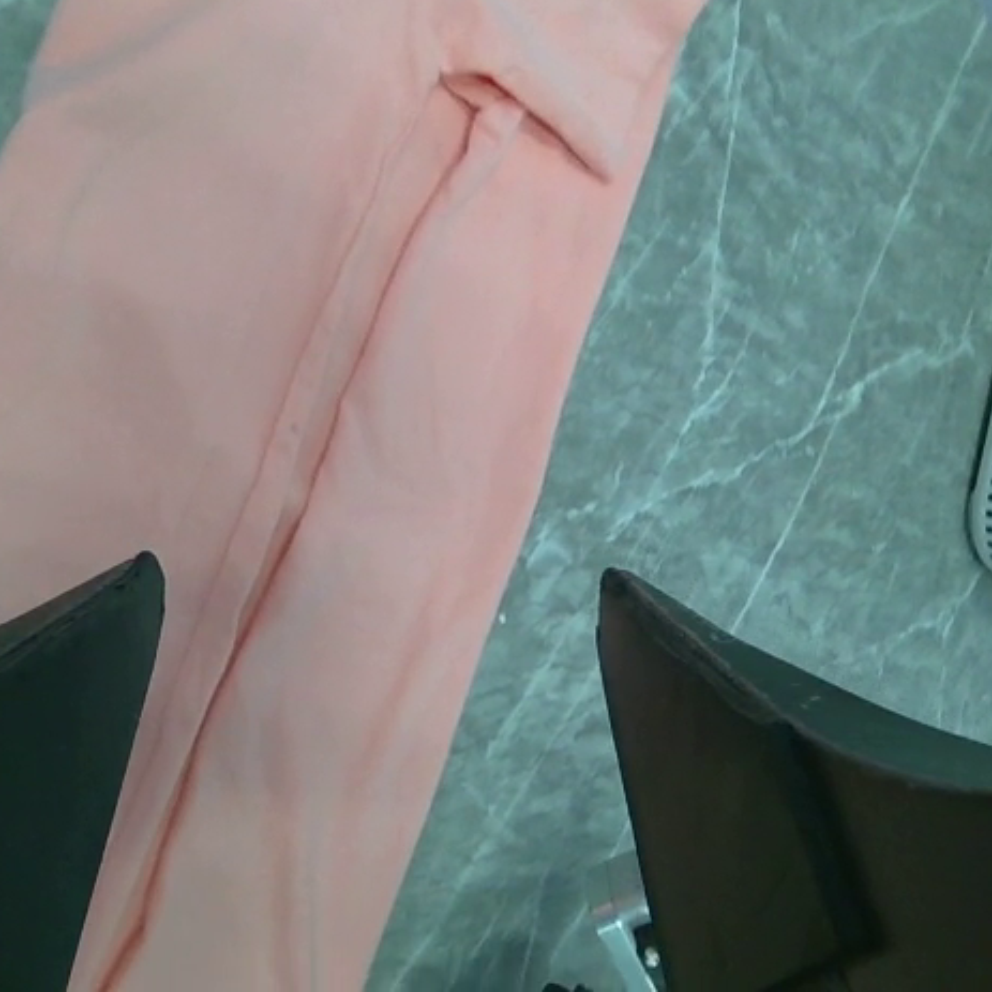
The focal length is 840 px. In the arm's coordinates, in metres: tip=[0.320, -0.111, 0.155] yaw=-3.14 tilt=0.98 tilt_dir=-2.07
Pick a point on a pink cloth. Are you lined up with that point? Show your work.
Pink cloth: pixel (258, 322)
Where the gripper would land, going straight down: (133, 514)
Offset right in the image: about 0.041 m
Offset up in the image: about 0.063 m
Image right, in the arm's axes = (cos(yaw), sin(yaw)) = (cos(-3.14), sin(-3.14)) = (-1.000, -0.002)
Image up, in the arm's axes = (-sin(yaw), cos(yaw)) = (0.002, -1.000)
Move = offset right * image right + offset up * image up = 0.041 * (-1.000, -0.002) + 0.063 * (0.002, -1.000) = (-0.041, -0.063) m
Goal = tip + move = (0.320, -0.111) + (-0.041, -0.063) = (0.279, -0.174) m
Length of the move = sqrt((-0.041)^2 + (-0.063)^2) = 0.075 m
Lined up (within 0.02 m)? 0.075 >= 0.02, so no
